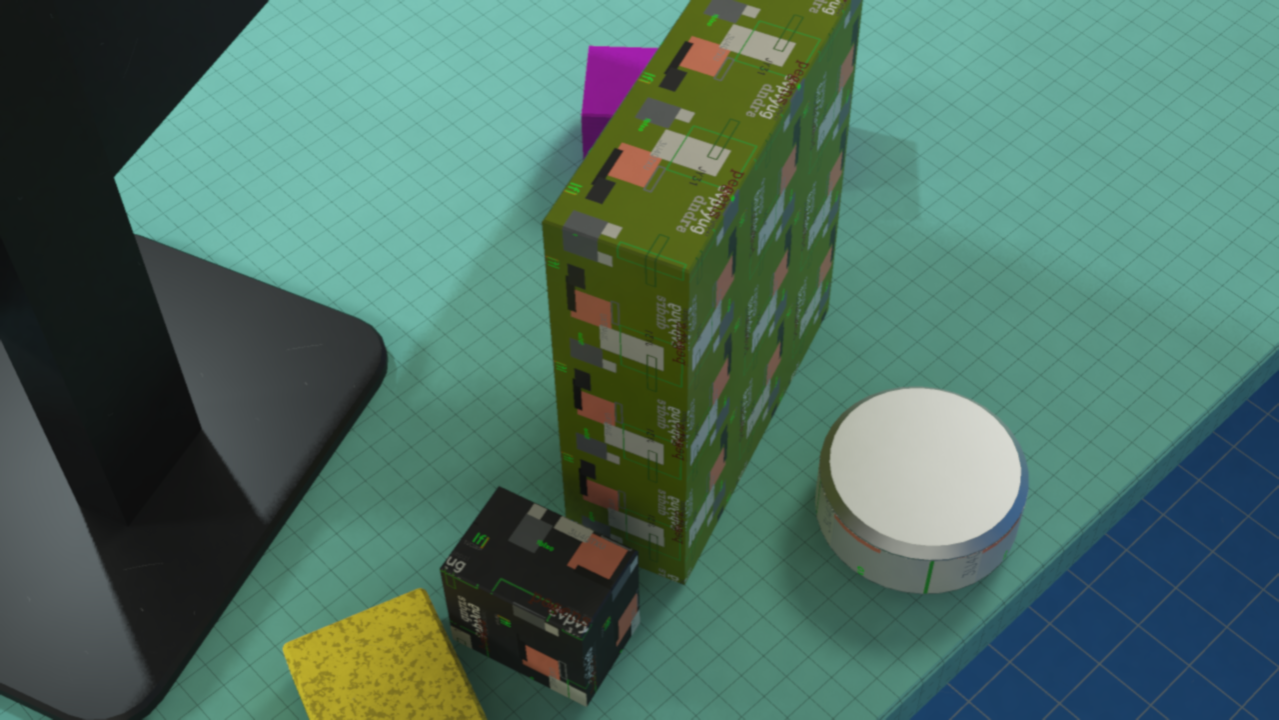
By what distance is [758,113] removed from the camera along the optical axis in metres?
0.632

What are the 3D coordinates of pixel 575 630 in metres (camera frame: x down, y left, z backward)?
(0.099, 0.024, -0.671)

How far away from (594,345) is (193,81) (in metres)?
0.216

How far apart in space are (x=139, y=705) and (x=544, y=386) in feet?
0.722

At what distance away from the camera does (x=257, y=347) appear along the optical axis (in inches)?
31.97

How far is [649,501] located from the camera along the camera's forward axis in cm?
70.8

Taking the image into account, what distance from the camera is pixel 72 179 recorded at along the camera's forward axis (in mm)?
637

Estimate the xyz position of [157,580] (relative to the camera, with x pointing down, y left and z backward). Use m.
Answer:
(0.089, 0.196, -0.740)

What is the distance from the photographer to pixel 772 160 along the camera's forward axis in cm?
64.0

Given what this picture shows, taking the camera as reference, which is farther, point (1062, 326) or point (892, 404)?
point (1062, 326)

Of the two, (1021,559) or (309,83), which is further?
(309,83)

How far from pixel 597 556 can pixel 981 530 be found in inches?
6.08

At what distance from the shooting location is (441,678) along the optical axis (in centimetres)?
69.2

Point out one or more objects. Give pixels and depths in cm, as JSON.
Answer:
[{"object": "can", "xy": [920, 489], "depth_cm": 73.2}]

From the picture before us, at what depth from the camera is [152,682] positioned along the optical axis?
2.335 ft

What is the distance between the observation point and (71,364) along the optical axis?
67.6cm

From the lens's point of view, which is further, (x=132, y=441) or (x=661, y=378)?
(x=132, y=441)

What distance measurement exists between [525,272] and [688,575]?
0.181 meters
